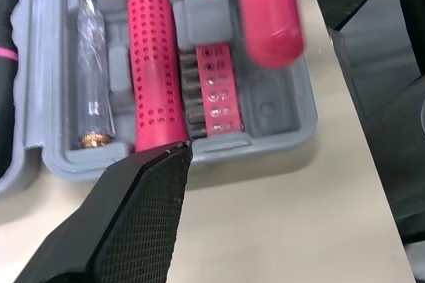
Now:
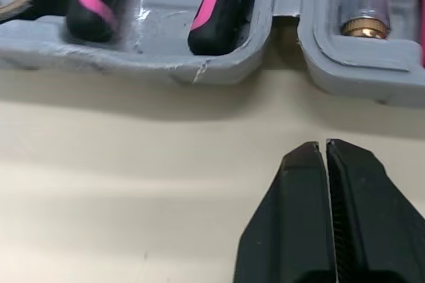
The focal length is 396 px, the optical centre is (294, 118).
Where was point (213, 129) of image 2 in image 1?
[6, 230]
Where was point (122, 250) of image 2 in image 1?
out of view
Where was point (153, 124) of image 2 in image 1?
out of view
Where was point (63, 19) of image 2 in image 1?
out of view
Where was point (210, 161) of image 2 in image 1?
[8, 252]
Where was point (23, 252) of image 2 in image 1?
out of view
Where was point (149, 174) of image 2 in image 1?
out of view
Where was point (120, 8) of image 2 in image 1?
out of view
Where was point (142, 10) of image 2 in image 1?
out of view
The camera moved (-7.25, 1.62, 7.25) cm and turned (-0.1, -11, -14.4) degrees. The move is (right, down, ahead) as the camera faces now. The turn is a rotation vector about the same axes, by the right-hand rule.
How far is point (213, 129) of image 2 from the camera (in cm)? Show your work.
Match in image 1: (6, 230)
Lens distortion: small
Corrected for the turn = (6, 230) rotated by (0.1, 11, 14.4) degrees = (93, 159)
Disparity in x = 93 - 213 = -120 px
Pixels from centre = 93 - 294 = -201 px
Depth = (focal length * move right - pixels from centre * move ahead) / disparity = (396 * (-7.25) - (-201) * 7.25) / (-120) = (-2871 - (-1457.25)) / (-120) = -1413.75 / (-120) = 11.8 cm
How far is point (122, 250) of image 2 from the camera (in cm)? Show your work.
Match in image 1: out of view, so can't triangulate
Depth by eye ~ 10.4 cm
